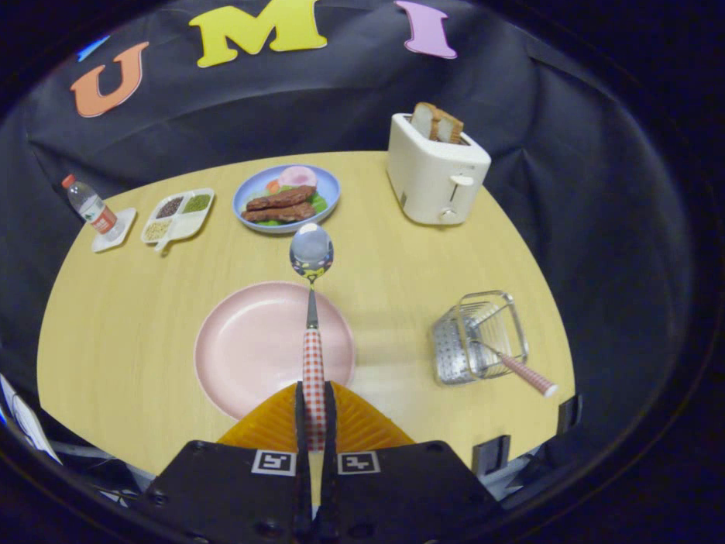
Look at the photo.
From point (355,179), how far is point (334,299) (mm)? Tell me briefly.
Just about 325 millimeters.

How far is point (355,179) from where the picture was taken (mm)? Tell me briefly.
About 508 millimeters.

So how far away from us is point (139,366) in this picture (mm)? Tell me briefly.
Its depth is about 226 millimeters.

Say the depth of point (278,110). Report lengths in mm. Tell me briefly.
498 millimeters, roughly.

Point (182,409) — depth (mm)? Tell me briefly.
It's about 206 millimeters away.

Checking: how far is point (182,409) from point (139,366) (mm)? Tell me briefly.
Somewhere around 110 millimeters.

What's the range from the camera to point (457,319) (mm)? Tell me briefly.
I'd say 259 millimeters.

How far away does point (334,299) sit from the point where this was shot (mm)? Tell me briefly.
Somewhere near 334 millimeters.

